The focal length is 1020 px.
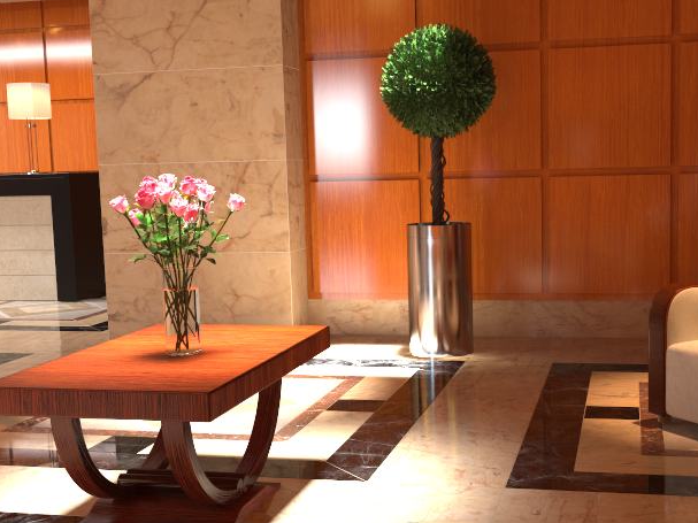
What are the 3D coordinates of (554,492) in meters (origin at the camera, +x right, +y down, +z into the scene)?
(0.71, 0.80, 3.48)

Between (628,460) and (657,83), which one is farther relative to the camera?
(657,83)

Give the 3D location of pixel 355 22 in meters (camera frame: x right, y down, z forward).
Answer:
(0.05, -1.56, 6.72)

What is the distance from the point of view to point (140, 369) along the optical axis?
316 centimetres

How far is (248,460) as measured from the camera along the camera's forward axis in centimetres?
360

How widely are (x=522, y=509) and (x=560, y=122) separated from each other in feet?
11.9

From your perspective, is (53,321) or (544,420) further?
(53,321)

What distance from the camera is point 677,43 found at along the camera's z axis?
6.21 m

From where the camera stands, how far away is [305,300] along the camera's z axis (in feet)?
22.8

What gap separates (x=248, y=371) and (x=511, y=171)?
383 cm

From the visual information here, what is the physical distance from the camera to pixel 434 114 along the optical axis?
5853 mm

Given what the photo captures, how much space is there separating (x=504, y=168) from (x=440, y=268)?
986 mm

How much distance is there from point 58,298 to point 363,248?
3.64m

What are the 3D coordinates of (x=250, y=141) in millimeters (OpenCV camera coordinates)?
(-636, -772, 6652)

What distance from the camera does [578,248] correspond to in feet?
21.2

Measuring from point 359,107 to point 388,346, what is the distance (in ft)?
5.24

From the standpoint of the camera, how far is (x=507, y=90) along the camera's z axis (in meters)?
6.49

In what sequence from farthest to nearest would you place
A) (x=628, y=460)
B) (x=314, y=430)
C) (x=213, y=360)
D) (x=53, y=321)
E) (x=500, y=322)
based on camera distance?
(x=53, y=321) → (x=500, y=322) → (x=314, y=430) → (x=628, y=460) → (x=213, y=360)

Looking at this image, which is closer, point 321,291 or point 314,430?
point 314,430

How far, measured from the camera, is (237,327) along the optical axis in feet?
13.0

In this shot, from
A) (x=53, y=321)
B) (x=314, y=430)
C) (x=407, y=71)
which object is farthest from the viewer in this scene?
(x=53, y=321)

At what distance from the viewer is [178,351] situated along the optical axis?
11.0ft

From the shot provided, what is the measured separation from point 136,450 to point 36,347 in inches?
114
